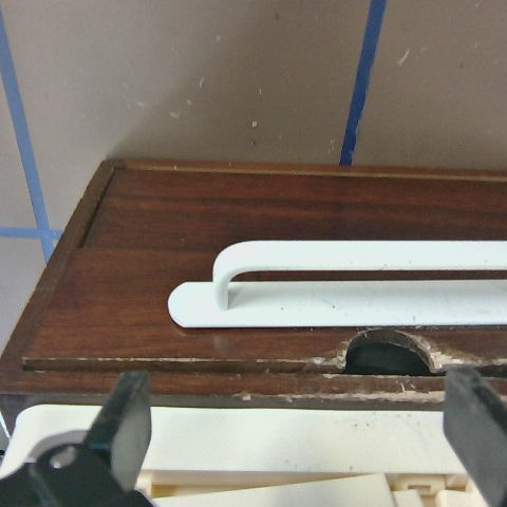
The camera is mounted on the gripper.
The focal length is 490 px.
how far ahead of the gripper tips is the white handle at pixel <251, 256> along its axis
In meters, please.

About 0.065m

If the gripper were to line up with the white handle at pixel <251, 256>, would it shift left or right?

Left

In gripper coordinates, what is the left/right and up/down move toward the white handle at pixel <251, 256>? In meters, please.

0.017m left, 0.024m up

